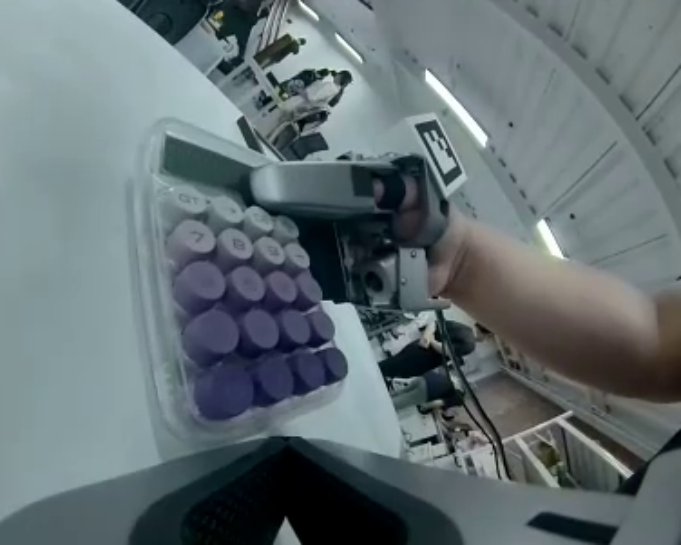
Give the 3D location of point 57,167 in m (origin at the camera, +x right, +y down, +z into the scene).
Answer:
(-0.113, -0.048, 0.073)

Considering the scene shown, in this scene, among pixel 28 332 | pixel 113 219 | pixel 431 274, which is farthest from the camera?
pixel 431 274

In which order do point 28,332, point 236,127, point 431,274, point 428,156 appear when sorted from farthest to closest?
point 236,127, point 431,274, point 428,156, point 28,332

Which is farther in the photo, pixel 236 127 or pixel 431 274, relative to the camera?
pixel 236 127

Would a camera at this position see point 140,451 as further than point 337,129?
No

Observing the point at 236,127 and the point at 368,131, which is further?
the point at 368,131

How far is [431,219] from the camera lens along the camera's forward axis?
0.19 metres

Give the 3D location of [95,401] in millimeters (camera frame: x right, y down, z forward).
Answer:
(-75, 40, 57)

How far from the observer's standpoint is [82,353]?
0.06 meters

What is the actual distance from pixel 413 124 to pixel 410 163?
32 mm

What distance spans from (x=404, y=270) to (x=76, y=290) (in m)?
0.19

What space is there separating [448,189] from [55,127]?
23.8 cm

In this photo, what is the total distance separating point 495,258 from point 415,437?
3.12 m

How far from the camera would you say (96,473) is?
46 mm

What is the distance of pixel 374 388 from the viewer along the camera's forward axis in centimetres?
42.7

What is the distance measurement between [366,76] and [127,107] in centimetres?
588.5

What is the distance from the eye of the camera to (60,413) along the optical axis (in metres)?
0.04

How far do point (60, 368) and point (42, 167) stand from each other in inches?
3.24

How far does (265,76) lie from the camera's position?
269.2 centimetres

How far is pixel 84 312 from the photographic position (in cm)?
6.7

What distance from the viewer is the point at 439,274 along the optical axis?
0.745ft

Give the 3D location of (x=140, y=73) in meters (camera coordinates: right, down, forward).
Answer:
(-0.157, -0.176, 0.166)

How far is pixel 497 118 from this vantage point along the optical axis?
9.814ft
